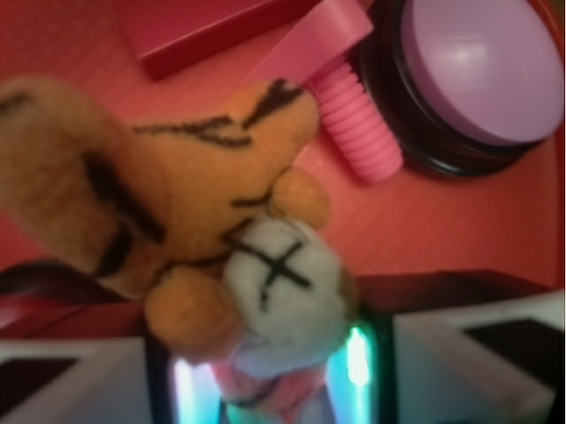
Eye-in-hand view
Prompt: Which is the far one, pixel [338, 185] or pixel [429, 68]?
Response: pixel [338, 185]

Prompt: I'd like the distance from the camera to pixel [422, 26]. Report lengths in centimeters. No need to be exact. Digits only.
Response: 9

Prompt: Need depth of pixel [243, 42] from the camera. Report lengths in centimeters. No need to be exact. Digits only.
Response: 12

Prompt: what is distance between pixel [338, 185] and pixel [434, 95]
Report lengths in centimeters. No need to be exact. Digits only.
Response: 5

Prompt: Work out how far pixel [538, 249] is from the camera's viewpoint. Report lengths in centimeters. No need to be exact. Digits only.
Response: 13

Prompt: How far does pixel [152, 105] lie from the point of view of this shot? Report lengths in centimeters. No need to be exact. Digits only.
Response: 11

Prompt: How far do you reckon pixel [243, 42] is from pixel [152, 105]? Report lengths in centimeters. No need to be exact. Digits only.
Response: 4

